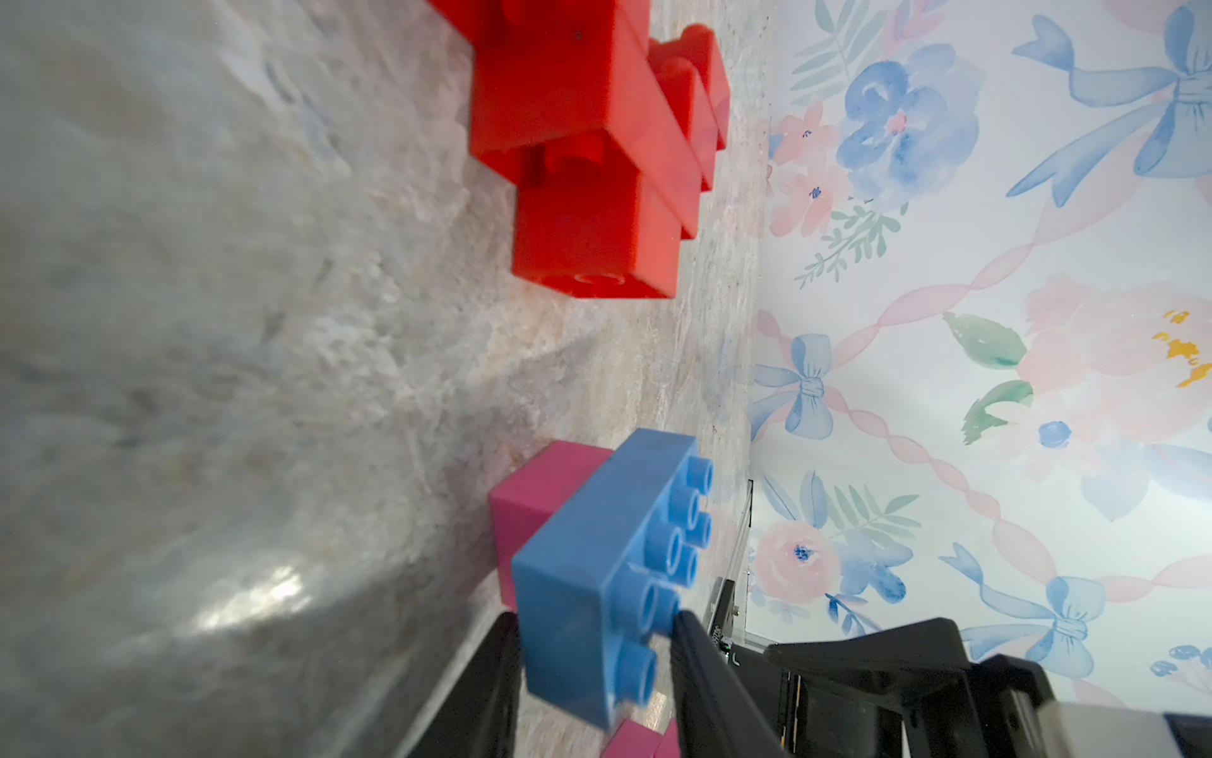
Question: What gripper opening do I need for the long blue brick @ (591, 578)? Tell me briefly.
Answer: 0.033 meters, roughly.

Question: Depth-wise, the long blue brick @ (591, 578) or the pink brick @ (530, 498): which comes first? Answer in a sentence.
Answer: It's the long blue brick.

